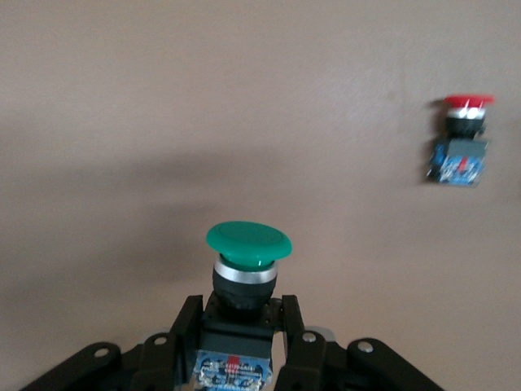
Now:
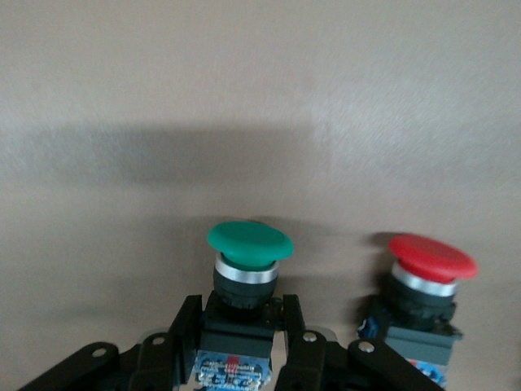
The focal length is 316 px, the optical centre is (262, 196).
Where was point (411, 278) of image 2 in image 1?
[459, 111]
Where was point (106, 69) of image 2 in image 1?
[279, 24]
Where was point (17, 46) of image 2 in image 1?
[230, 18]
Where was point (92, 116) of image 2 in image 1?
[272, 51]
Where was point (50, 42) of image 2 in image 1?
[248, 13]
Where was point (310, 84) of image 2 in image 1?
[392, 17]
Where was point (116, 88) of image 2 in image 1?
[285, 34]
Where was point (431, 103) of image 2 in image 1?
[460, 18]
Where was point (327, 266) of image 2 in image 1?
[408, 122]
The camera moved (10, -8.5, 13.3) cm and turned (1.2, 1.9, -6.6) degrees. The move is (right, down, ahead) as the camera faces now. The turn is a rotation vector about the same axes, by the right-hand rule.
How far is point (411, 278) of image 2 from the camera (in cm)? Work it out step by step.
In image 1: (459, 111)
Lens distortion: small
Without the rotation = (459, 111) rotated by (-1.2, -1.9, 6.6) degrees = (452, 142)
Disparity in y = 142 - 278 = -136 px
Pixels from centre = 142 - 196 = -54 px
Depth = (focal length * move down - pixels from centre * move ahead) / disparity = (316 * (-8.5) - (-54) * 13.3) / (-136) = (-2686 - (-718.2)) / (-136) = -1967.8 / (-136) = 14.5 cm
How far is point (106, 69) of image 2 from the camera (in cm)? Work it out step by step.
In image 1: (279, 24)
Lens distortion: small
Without the rotation = (279, 24) rotated by (-1.2, -1.9, 6.6) degrees = (287, 35)
Disparity in x = 287 - 106 = 181 px
Pixels from centre = 287 - 262 = 25 px
Depth = (focal length * move right - pixels from centre * move ahead) / disparity = (316 * 10 - 25 * 13.3) / 181 = (3160 - 332.5) / 181 = 2827.5 / 181 = 15.6 cm
